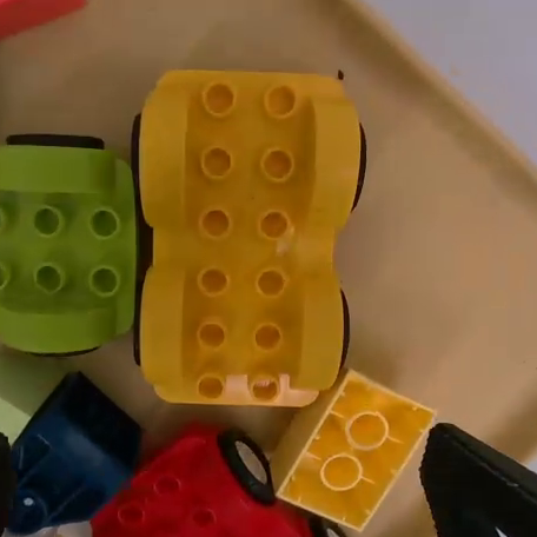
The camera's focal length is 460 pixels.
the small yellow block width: 4 centimetres
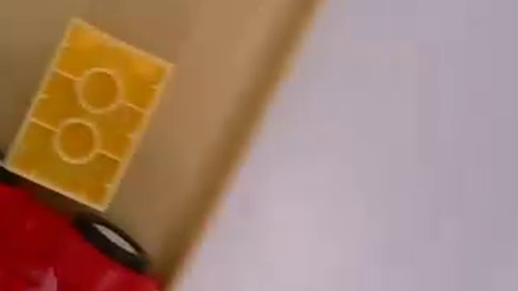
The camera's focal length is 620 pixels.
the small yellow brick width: 3 centimetres
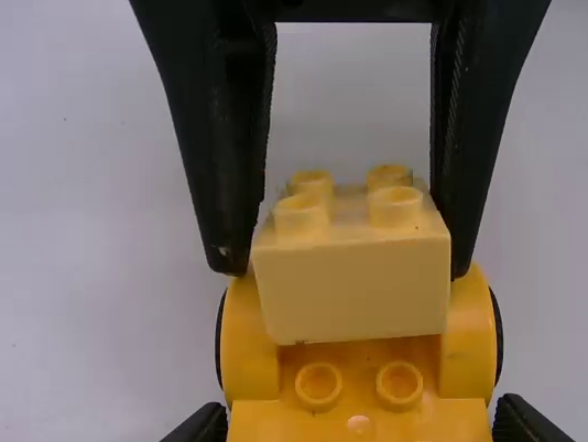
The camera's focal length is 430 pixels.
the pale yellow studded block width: 3 centimetres
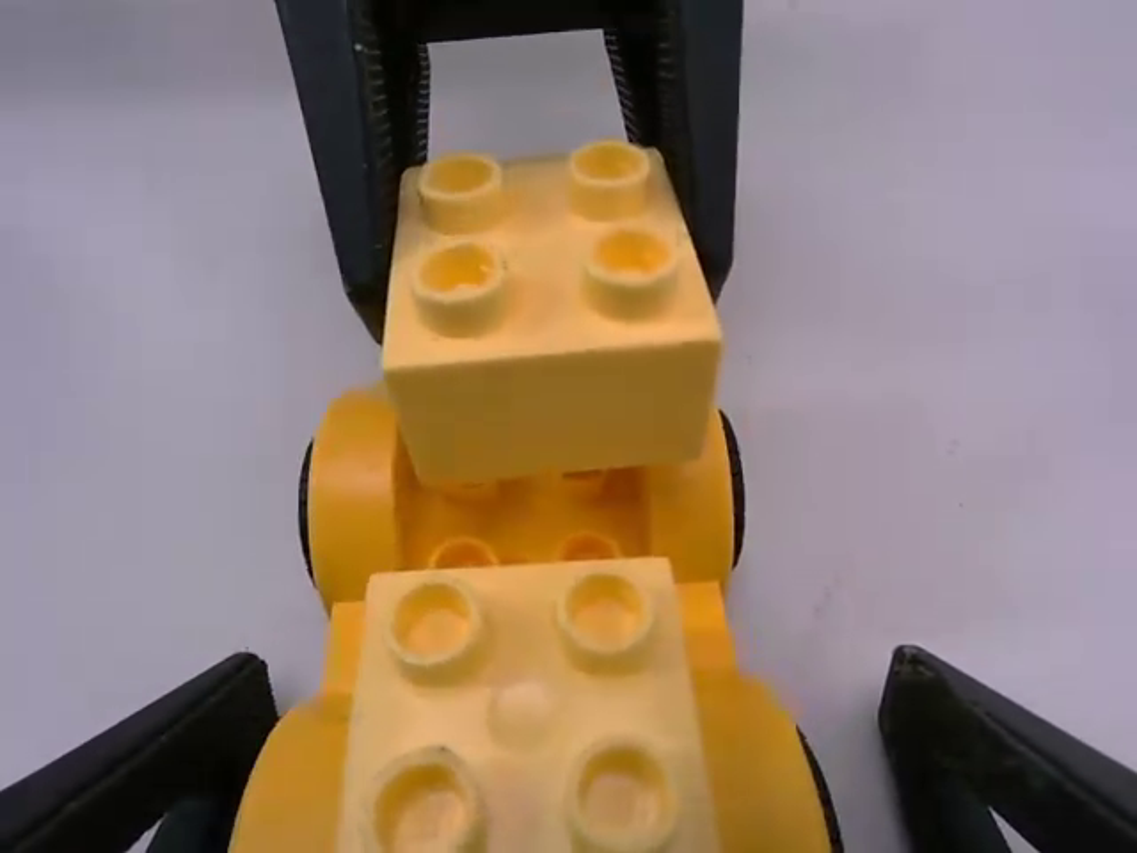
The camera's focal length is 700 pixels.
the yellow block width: 3 centimetres
